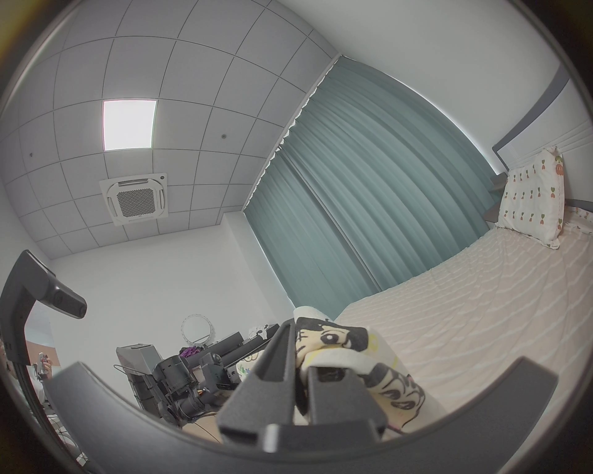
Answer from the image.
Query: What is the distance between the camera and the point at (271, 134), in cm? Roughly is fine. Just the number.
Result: 214
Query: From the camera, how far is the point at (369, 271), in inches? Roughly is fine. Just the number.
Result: 69
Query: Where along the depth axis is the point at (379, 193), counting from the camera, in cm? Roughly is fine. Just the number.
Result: 154
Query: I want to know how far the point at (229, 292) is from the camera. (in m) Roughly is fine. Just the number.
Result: 2.68
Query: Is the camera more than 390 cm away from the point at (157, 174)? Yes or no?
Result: No.
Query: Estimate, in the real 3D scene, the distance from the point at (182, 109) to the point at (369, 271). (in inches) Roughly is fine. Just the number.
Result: 109
